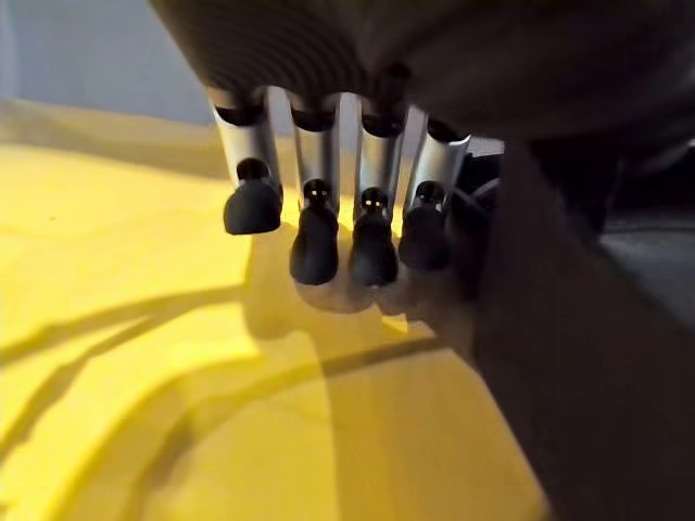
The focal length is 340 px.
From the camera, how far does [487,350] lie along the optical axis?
0.103m

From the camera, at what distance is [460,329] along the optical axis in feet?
0.349

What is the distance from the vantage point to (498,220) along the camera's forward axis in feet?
0.296

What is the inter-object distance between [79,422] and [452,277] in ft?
0.375

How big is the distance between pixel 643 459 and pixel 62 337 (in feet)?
0.456

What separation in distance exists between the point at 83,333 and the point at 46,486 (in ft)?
0.118

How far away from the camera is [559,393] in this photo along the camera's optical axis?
67 mm

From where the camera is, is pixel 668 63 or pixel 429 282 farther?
pixel 429 282

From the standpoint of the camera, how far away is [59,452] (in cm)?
8.1

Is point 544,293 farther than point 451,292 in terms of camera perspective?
No

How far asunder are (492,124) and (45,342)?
0.129 meters

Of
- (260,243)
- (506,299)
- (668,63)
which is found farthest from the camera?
(260,243)

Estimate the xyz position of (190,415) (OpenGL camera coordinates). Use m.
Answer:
(-0.043, -0.035, -0.089)

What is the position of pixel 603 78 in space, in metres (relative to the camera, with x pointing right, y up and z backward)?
(0.033, 0.027, -0.045)

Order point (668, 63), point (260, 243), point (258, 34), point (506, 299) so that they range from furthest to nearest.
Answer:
point (260, 243) → point (506, 299) → point (258, 34) → point (668, 63)

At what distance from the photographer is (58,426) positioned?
8.5 centimetres

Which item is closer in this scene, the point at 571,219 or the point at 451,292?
the point at 571,219

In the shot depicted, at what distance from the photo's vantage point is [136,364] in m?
0.097

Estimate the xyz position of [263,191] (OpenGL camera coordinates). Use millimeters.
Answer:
(-30, 29, -109)

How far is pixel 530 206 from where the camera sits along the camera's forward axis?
0.076 metres

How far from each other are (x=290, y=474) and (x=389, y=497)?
0.081 feet

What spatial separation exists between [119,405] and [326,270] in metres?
0.066

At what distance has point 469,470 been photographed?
81mm
